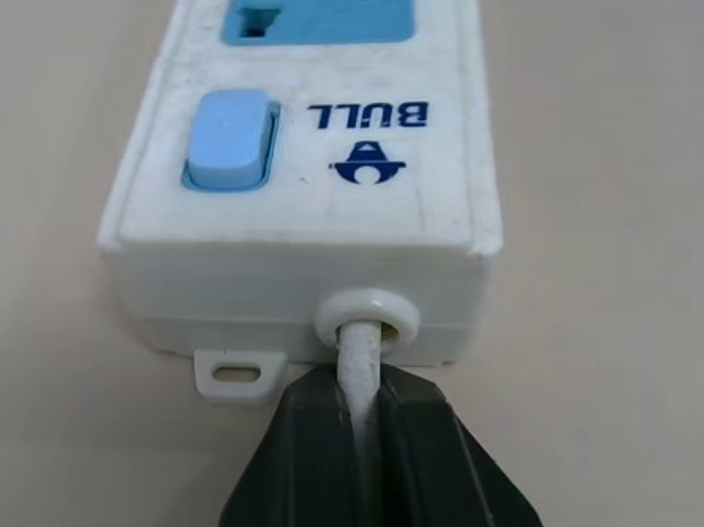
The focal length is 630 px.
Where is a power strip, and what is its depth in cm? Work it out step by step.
Pixel: (302, 192)
Edge pixels: (116, 178), (494, 178)
Apparent size = 494 - 116 = 378 px
Real size ≈ 5.8 cm
Depth = focal length × real size / apparent size = 630 × 5.8 / 378 = 9.7 cm
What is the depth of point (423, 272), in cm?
8.9
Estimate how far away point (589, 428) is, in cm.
10.8
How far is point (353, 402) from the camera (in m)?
0.088
